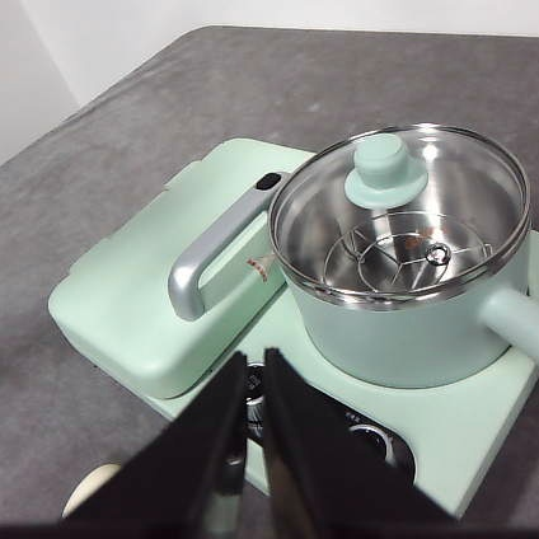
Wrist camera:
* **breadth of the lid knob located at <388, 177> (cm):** 4.2
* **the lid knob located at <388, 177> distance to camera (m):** 0.326
